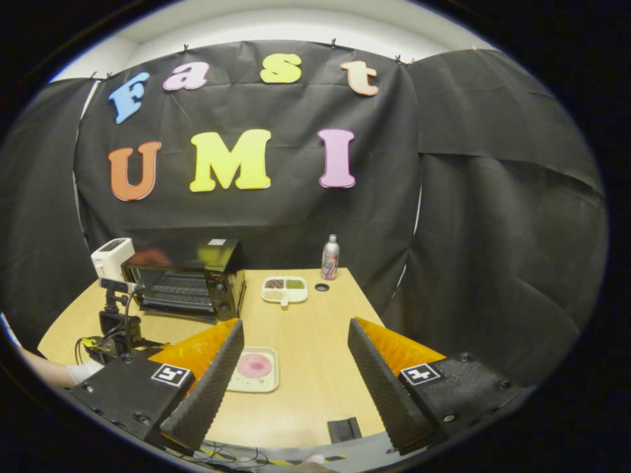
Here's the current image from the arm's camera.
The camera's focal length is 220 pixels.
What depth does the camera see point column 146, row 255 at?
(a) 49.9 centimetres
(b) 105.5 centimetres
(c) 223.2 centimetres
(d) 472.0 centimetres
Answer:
a
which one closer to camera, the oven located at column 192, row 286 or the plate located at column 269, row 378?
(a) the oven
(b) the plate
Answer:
b
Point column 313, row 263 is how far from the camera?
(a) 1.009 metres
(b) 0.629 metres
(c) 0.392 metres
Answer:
a
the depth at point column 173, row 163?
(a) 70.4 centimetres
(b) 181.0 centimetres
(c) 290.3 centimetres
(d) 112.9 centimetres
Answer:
a
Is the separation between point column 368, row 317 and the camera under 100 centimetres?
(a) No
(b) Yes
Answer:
b
